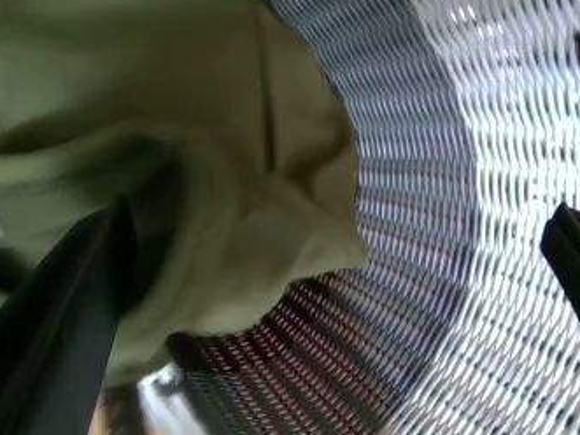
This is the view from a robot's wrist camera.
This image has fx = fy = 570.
Camera distance of the surface at (531, 311)?
It's roughly 42 centimeters from the lens.
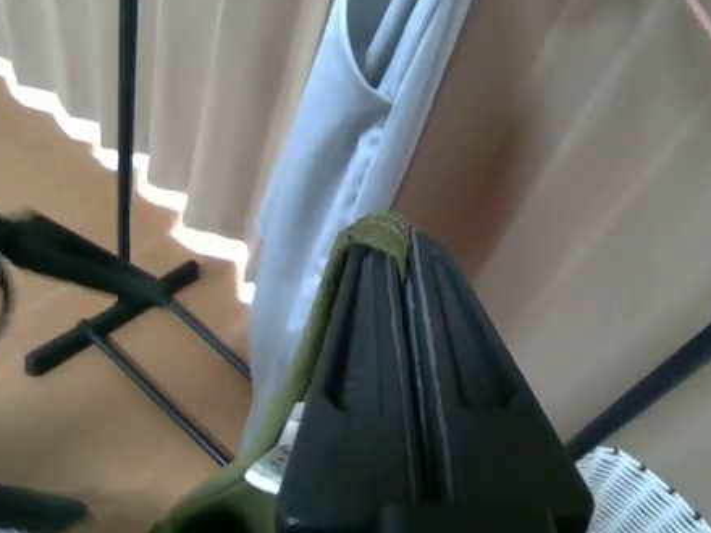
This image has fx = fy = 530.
Camera distance of the surface at (639, 490)?
It's roughly 60 centimeters from the lens.
